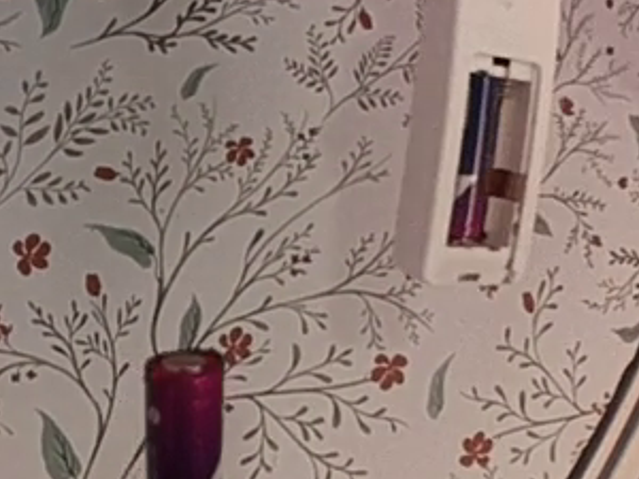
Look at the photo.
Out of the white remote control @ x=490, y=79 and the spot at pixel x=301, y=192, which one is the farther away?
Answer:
the spot at pixel x=301, y=192
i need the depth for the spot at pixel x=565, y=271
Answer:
~38.1 centimeters
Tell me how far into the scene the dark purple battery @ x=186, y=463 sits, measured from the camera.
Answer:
~9.0 centimeters
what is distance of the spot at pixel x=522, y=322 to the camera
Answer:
~36.7 centimeters
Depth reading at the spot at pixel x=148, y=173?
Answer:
~31.3 centimeters
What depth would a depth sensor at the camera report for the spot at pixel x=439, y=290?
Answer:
~35.2 centimeters
